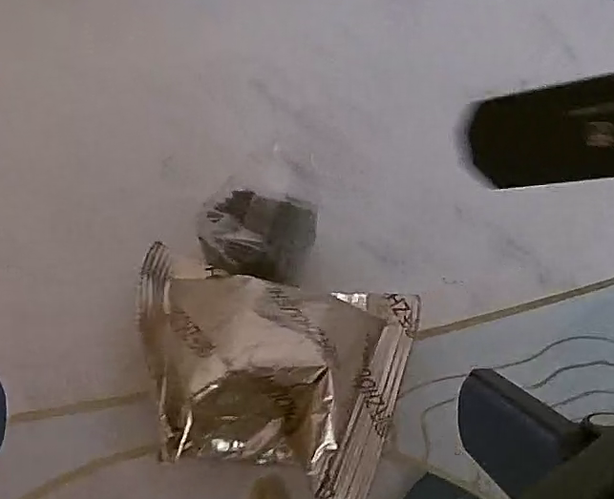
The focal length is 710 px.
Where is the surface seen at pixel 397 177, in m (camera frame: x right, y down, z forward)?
(0.042, -0.033, 0.329)

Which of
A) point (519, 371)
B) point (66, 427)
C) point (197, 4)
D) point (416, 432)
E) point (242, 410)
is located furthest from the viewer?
point (197, 4)

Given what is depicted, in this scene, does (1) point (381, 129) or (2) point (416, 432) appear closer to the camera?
(2) point (416, 432)

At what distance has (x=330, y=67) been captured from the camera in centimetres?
38.0

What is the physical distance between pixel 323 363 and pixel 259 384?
2.1 centimetres

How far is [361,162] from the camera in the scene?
13.07 inches

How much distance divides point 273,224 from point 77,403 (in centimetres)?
9.4

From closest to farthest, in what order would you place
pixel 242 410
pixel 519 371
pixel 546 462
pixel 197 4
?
pixel 546 462 < pixel 242 410 < pixel 519 371 < pixel 197 4

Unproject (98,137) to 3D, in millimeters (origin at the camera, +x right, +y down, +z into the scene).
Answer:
(-95, -51, 315)

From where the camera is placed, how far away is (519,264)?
0.305m

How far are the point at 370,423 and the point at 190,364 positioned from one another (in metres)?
0.055

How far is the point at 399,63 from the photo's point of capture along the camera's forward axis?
15.38 inches

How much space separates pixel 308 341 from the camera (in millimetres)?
215

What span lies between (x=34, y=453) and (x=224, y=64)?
22.8 cm

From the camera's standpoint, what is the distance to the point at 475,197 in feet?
1.076

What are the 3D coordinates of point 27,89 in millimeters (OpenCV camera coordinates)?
(-139, -79, 331)

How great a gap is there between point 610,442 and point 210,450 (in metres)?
0.129

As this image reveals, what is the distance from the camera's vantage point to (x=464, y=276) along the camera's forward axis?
0.295 metres

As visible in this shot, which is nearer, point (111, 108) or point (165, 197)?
point (165, 197)

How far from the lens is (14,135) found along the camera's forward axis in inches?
12.12

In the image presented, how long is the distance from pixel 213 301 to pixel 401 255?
3.93 inches

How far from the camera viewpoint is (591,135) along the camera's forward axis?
121mm

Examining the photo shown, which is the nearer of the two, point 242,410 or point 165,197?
point 242,410
